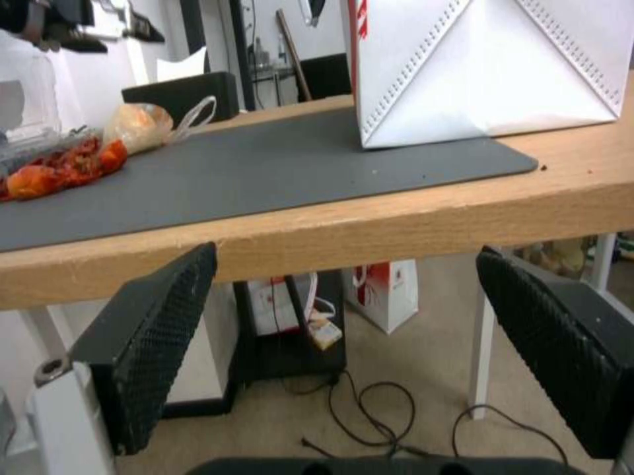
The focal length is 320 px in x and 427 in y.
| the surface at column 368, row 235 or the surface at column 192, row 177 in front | surface at column 368, row 235 |
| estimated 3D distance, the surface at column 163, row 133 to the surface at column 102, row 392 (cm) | 49.4 |
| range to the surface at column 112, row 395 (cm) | 6.8 |
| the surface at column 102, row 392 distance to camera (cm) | 6.8 |
